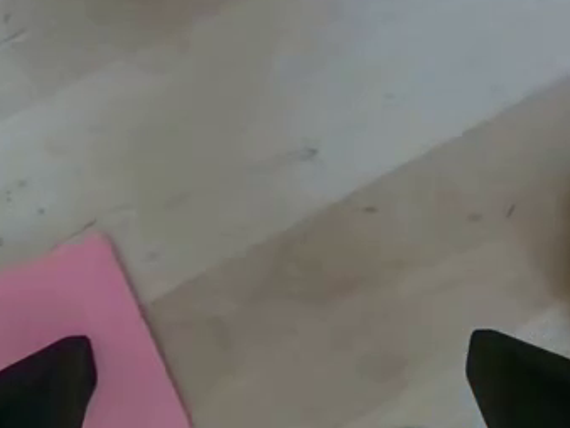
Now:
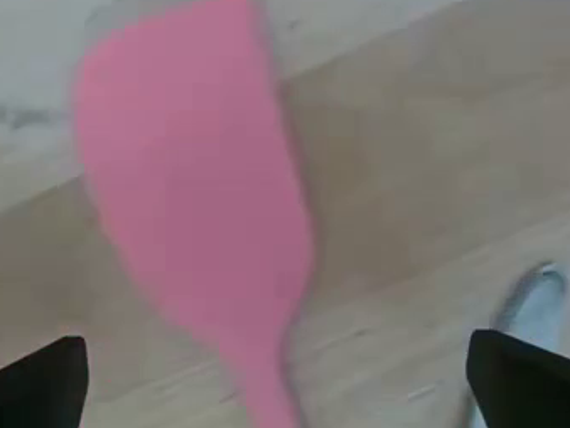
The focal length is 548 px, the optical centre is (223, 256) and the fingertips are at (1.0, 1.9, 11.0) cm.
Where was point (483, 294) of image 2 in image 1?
out of view
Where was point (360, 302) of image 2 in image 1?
out of view
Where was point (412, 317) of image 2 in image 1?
out of view
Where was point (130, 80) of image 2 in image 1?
[11, 312]
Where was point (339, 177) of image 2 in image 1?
[208, 379]
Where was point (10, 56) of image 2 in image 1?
out of view
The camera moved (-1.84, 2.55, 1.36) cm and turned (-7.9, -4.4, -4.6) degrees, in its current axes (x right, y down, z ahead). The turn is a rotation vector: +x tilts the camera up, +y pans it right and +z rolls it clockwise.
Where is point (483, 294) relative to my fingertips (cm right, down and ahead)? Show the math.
In image 1: out of view, so can't triangulate
Estimated depth ≈ 11.6 cm
Right of the camera = (x - centre x) * depth / focal length = (483 - 223) * 11.6 / 548 = 5.5 cm
Down from the camera = (y - centre y) * depth / focal length = (294 - 256) * 11.6 / 548 = 0.8 cm
From the fingertips = (right, down, depth) - fingertips = (5.5, 0.8, 11.6) - (1.0, 1.9, 11.0) = (4.5, -1.1, 0.6) cm
Between the fingers? maybe
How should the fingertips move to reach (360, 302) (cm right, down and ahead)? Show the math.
In image 1: out of view, so can't triangulate
Estimated depth ≈ 11.4 cm
Right of the camera = (x - centre x) * depth / focal length = (360 - 223) * 11.4 / 548 = 2.9 cm
Down from the camera = (y - centre y) * depth / focal length = (302 - 256) * 11.4 / 548 = 1.0 cm
From the fingertips = (right, down, depth) - fingertips = (2.9, 1.0, 11.4) - (1.0, 1.9, 11.0) = (1.9, -0.9, 0.4) cm
Between the fingers? maybe
